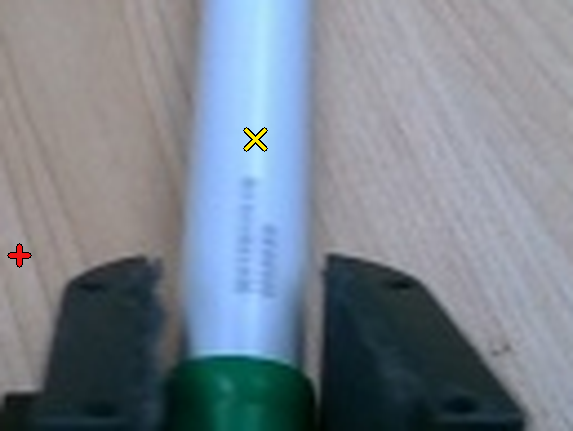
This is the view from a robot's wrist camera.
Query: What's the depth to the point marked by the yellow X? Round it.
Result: 10 centimetres
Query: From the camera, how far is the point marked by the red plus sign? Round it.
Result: 12 centimetres
